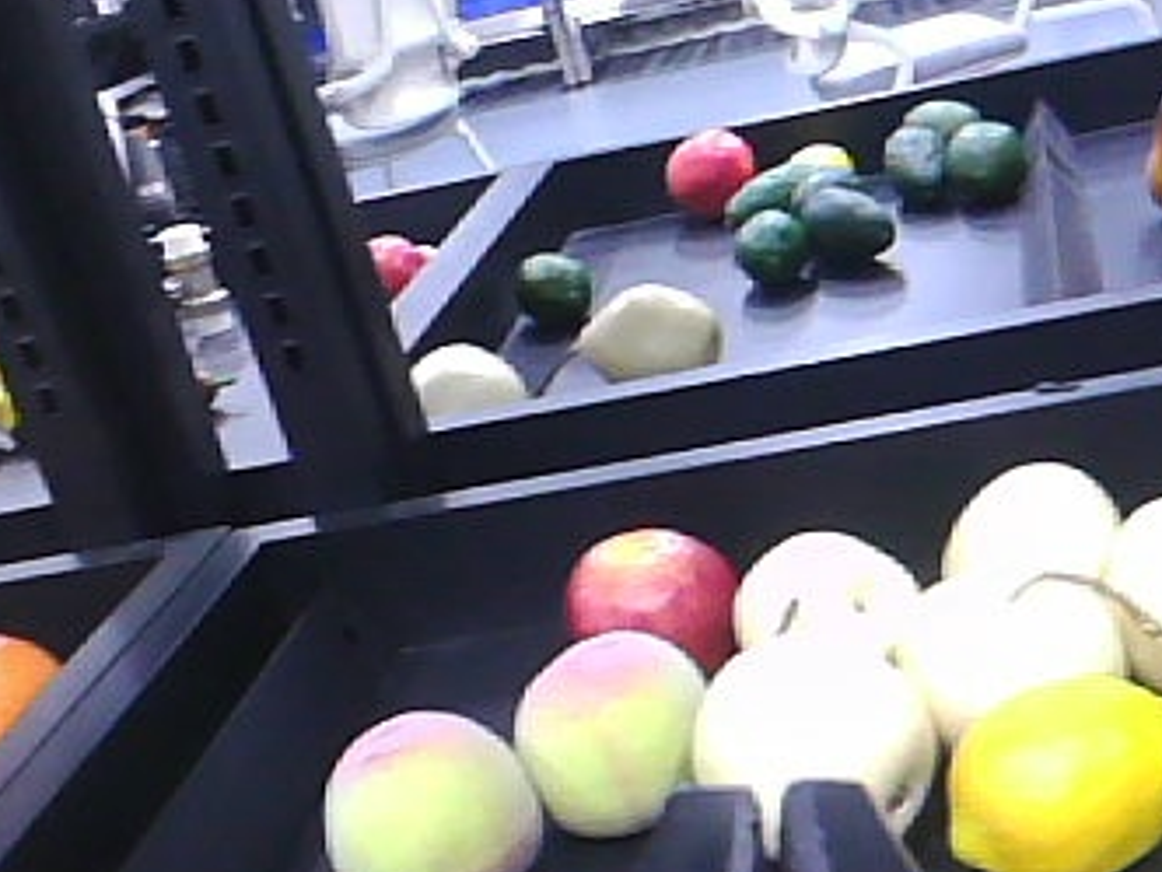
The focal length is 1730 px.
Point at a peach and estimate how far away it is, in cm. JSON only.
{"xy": [603, 716], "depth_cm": 64.4}
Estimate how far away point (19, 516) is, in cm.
99.3
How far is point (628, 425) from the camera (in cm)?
92.2
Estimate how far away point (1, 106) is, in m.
0.840
